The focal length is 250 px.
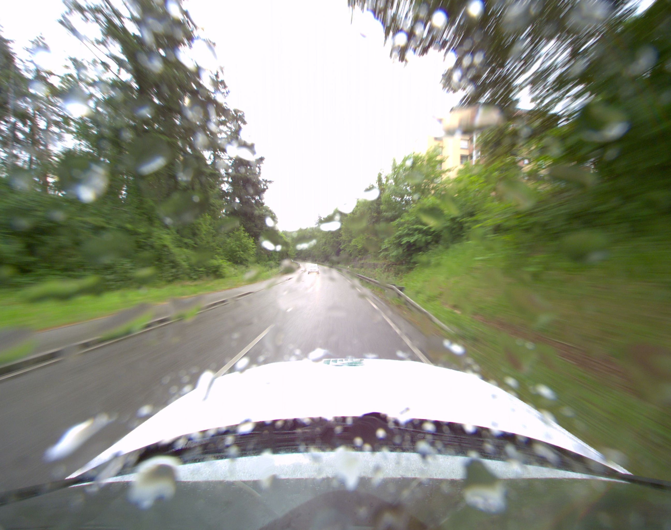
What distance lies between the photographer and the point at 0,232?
10198mm

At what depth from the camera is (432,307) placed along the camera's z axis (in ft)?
24.3

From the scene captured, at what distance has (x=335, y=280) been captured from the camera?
25416 millimetres

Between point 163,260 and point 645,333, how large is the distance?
2049 cm

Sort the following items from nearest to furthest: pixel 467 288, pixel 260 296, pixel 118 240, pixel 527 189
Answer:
pixel 467 288 → pixel 527 189 → pixel 260 296 → pixel 118 240

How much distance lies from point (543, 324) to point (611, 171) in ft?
11.4

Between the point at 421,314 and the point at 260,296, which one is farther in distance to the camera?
the point at 260,296

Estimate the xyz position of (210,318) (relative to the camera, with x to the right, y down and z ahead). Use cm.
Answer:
(-393, 165, 759)

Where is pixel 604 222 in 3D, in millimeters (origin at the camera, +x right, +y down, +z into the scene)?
(5837, -899, 5541)

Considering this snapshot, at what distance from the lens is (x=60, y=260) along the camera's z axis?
39.0 ft

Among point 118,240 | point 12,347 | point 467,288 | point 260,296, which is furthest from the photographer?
point 118,240

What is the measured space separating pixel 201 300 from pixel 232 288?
16.3ft

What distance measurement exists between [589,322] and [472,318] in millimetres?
2476

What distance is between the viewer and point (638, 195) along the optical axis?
4.80 meters

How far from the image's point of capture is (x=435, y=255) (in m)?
13.5

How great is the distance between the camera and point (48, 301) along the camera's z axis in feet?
27.4

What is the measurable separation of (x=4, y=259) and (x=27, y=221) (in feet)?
7.79

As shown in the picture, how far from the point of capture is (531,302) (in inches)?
221

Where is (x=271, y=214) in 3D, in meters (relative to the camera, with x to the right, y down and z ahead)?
(-16.69, -11.63, 60.62)

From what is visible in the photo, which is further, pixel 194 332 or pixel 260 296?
pixel 260 296

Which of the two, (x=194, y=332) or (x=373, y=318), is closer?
(x=194, y=332)

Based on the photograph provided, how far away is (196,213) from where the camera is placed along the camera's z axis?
2715 cm

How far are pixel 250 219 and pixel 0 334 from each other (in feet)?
148
